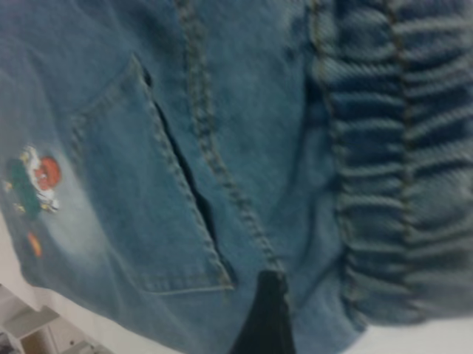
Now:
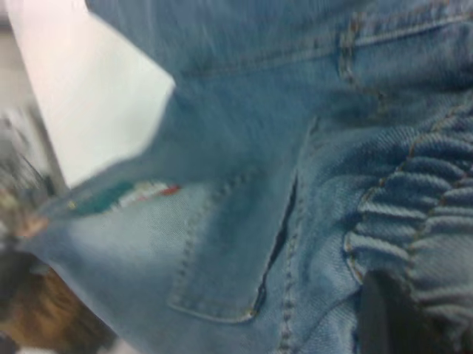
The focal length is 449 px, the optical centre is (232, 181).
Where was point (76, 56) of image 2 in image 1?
out of view
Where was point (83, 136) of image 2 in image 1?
out of view
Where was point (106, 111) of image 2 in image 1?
out of view
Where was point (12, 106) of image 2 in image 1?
out of view
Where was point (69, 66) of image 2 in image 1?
out of view
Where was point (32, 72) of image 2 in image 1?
out of view
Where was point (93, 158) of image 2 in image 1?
out of view
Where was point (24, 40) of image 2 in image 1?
out of view
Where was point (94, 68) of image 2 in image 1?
out of view
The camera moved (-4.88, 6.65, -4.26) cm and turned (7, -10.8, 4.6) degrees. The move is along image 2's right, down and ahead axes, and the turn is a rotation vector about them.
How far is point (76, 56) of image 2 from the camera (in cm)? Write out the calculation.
Same point in image 1: out of view, so can't triangulate
Estimated depth ≈ 64.5 cm
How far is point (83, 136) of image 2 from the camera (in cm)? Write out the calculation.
Same point in image 1: out of view, so can't triangulate
Estimated depth ≈ 74.6 cm
